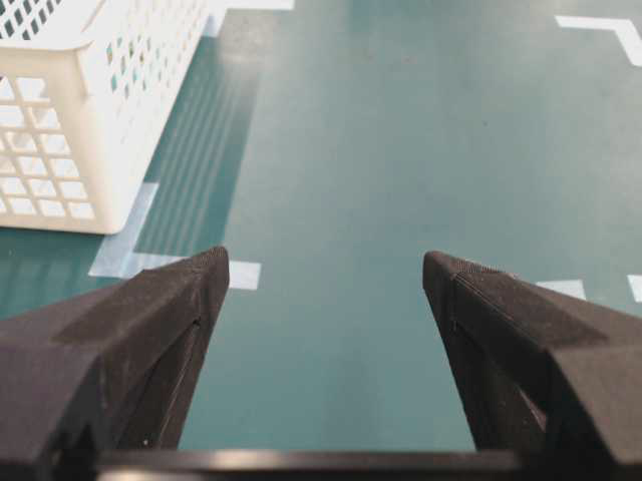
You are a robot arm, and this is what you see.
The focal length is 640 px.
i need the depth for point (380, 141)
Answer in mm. 418 mm
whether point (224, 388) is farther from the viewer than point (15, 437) yes
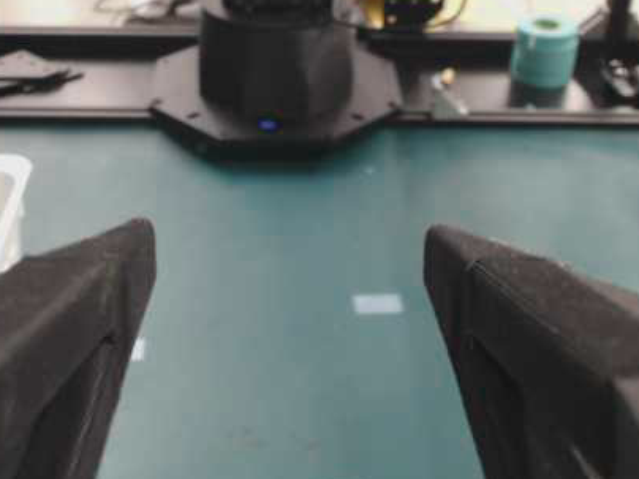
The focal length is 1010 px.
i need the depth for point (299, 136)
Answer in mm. 782 mm
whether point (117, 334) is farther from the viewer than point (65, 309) yes
